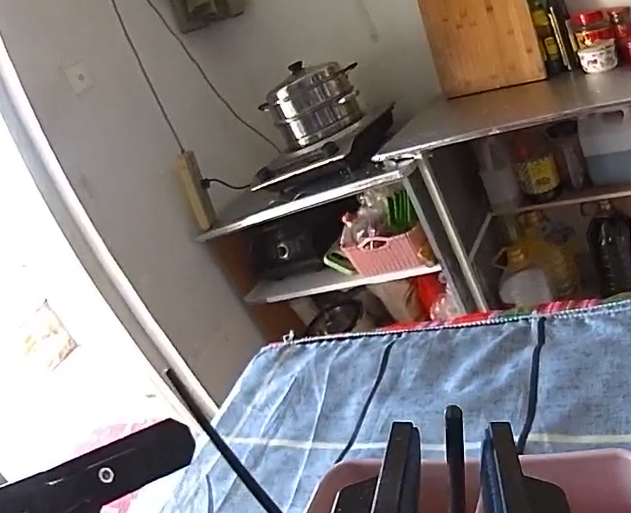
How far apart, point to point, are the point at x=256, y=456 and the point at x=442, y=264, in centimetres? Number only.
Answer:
88.4
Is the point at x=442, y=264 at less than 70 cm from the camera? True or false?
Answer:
False
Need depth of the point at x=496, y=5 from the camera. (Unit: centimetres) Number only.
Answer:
125.5
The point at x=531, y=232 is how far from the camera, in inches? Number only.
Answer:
56.6
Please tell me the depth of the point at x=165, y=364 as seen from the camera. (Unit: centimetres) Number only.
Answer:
155.1
